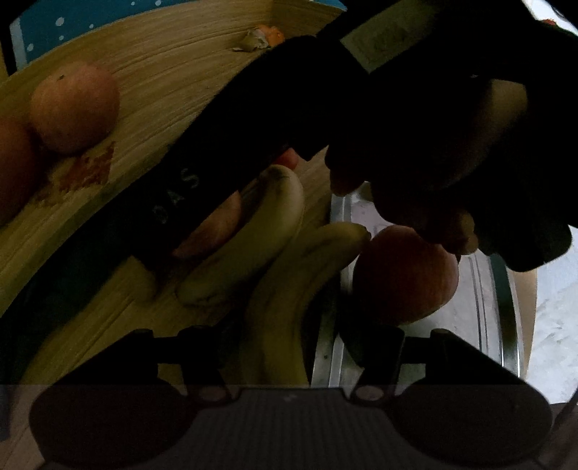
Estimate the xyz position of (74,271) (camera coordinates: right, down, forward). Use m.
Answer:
(-0.142, 0.014, 0.133)

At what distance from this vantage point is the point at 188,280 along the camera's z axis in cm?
15.4

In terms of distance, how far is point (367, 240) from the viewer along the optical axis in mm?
164

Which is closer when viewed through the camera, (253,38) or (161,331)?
(161,331)

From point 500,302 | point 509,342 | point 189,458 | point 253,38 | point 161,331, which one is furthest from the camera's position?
point 253,38

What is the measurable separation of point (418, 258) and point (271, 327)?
0.09m

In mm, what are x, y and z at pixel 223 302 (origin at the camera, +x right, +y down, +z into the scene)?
(-45, 34, 172)

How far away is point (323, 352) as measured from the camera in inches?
6.14

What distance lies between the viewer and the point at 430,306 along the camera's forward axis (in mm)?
134

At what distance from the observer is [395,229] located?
5.93 inches

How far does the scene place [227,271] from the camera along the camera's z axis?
0.16 m

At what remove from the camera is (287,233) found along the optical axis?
0.571 feet

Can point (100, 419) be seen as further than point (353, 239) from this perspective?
No

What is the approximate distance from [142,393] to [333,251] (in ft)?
0.42

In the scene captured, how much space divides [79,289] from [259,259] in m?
0.13

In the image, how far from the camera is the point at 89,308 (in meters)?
0.15

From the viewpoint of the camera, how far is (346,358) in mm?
165

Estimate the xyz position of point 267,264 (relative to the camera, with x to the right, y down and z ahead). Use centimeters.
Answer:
(-1.5, 0.9, 16.5)

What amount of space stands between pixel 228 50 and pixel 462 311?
35.6 centimetres

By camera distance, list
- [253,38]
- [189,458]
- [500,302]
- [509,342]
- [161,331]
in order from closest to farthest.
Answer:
[189,458]
[161,331]
[509,342]
[500,302]
[253,38]

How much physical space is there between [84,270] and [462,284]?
1.009 feet

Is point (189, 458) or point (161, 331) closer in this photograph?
point (189, 458)

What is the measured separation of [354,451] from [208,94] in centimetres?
23.0
